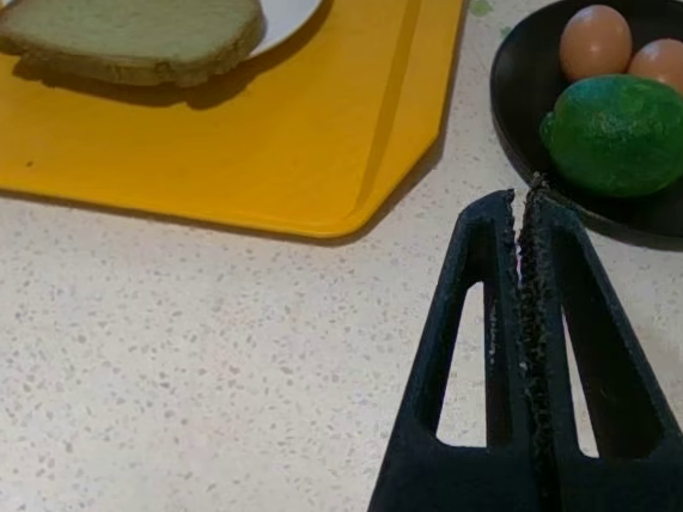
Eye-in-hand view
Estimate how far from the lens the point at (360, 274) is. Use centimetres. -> about 41.1 centimetres
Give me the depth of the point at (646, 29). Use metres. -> about 0.497 metres
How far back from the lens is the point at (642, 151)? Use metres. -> about 0.383 metres
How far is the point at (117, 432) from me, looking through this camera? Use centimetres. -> about 36.7 centimetres
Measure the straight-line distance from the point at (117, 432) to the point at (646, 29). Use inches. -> about 16.1 inches
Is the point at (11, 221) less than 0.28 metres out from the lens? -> no
